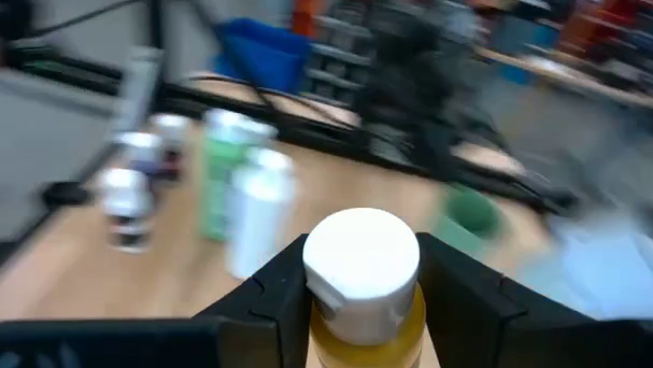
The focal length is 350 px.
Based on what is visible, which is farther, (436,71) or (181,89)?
(181,89)

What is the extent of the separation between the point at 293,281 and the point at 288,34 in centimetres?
233.1

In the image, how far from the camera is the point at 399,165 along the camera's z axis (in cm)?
63.2

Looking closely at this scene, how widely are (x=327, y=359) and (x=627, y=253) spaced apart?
0.36 metres

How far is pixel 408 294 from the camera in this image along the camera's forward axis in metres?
0.08

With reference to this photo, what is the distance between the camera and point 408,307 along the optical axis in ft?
0.28

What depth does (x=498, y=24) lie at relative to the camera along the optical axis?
183.8 cm

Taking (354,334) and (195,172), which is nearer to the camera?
(354,334)

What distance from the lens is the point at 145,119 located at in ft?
1.85

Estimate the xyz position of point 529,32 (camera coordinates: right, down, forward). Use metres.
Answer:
(1.077, -0.799, 1.837)

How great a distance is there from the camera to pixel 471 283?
71 mm

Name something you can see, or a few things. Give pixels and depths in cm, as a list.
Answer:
- small yellow white-capped bottle [362, 283]: 7.5 cm

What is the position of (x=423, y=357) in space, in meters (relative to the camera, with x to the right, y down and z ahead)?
(0.106, 0.191, 0.378)

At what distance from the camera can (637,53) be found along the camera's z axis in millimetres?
2182

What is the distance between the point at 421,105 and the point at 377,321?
36.4 cm

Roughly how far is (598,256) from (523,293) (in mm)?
365

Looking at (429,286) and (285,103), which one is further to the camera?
(285,103)

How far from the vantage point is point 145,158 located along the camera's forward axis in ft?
1.28
